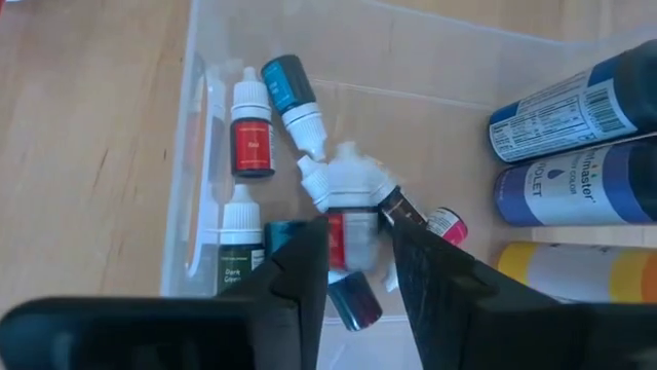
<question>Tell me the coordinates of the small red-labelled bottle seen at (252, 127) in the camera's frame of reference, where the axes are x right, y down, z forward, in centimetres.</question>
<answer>(-3.2, -2.4, 13.8)</answer>
